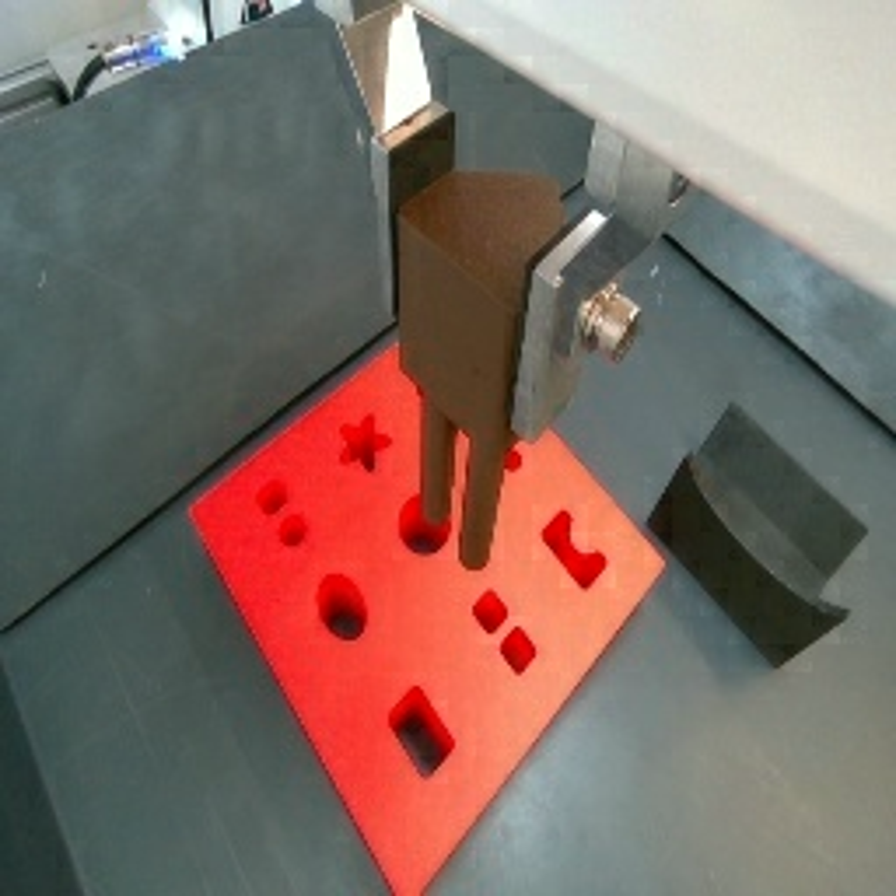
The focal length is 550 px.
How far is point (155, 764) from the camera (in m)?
0.34
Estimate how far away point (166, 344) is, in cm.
40.4
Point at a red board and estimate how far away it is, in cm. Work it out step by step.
Location: (418, 680)
Endpoints: (295, 707), (586, 477)
Apparent span = sqrt((586 - 295)^2 + (707 - 477)^2) = 371 px
True span ≈ 22.7 cm
Depth = focal length * true span / apparent span = 550 * 22.7 / 371 = 33.7 cm
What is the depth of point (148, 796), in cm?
33.7
